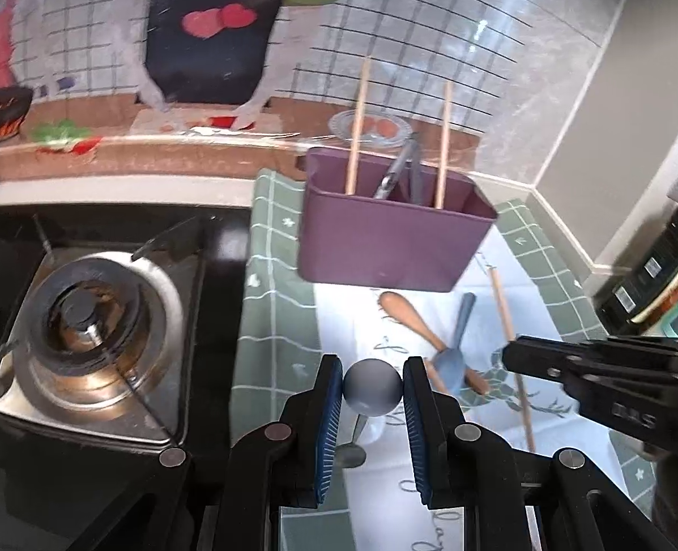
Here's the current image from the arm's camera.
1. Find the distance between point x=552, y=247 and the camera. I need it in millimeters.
460 mm.
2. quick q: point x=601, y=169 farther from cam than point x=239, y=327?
Yes.
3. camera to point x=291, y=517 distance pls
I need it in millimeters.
188 mm.
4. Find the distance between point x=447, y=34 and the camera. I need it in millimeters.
343 mm.
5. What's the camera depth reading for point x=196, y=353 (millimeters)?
265 mm.
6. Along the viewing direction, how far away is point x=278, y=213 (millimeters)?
403 mm.
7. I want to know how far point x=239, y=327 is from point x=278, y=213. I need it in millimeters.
161 mm.
